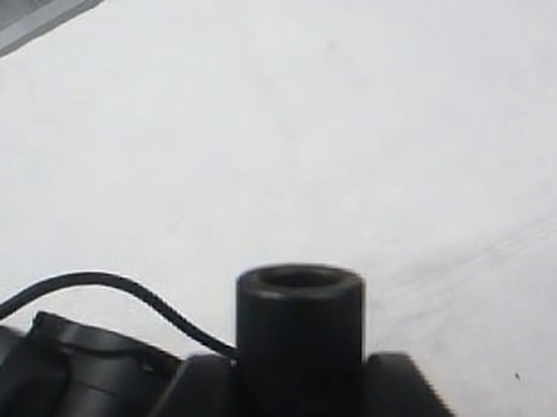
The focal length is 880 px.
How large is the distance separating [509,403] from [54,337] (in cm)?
25.1

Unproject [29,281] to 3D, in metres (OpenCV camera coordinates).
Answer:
(-0.176, 0.052, 0.630)

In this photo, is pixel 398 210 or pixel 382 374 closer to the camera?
pixel 382 374

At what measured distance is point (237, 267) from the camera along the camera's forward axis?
570 millimetres

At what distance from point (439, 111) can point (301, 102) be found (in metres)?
0.103

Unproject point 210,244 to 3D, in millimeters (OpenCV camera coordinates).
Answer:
(-45, 24, 588)

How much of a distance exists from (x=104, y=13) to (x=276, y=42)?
183 millimetres

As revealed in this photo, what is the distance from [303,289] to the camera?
11.0 centimetres

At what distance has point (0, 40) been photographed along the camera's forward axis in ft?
6.839

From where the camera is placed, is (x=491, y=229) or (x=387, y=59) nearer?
(x=491, y=229)

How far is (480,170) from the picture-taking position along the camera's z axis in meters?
0.539

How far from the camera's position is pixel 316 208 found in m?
0.572

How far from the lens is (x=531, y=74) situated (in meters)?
0.564

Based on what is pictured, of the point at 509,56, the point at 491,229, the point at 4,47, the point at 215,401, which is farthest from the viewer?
the point at 4,47

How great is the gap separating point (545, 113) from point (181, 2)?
0.333 metres

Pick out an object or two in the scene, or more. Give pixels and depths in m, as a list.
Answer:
- upright black sleeve [299,310]: 0.108 m

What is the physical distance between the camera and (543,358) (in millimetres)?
465

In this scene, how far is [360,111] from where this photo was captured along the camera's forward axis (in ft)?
1.967
